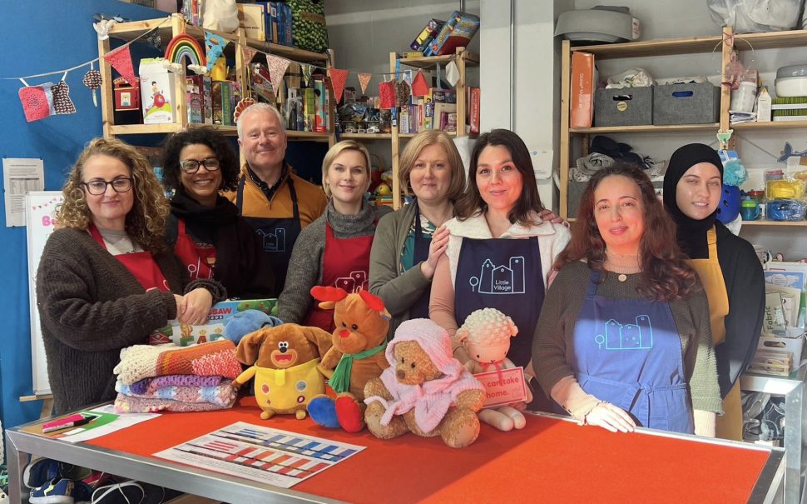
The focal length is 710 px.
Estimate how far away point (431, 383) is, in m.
1.61
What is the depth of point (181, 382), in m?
1.91
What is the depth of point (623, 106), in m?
4.43
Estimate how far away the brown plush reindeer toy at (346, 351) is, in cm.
173.8
